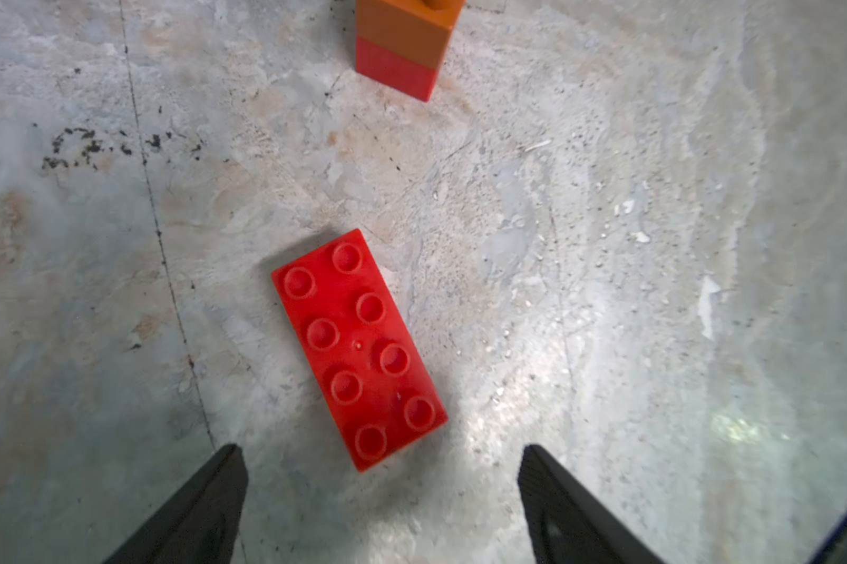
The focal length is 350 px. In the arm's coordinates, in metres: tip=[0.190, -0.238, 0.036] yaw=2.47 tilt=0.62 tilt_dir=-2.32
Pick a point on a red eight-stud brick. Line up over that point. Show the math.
Red eight-stud brick: at (359, 351)
Spot straight below the gripper: (380, 440)
Gap right in the image ≈ -0.006 m
Gap up in the image ≈ 0.023 m
Image right, in the arm's axes = (cos(yaw), sin(yaw)) = (cos(2.47), sin(2.47)) = (-0.783, 0.622)
Image up, in the arm's axes = (-sin(yaw), cos(yaw)) = (-0.622, -0.783)
Move = gap right × image right + gap up × image up = -0.006 × (-0.783, 0.622) + 0.023 × (-0.622, -0.783) = (-0.010, -0.022) m
Goal = tip + move = (0.190, -0.238) + (-0.010, -0.022) = (0.180, -0.260) m
Length of the move = √((-0.010)² + (-0.022)²) = 0.024 m
Lined up before moving (within 0.02 m)? 0.024 ≥ 0.02, so no
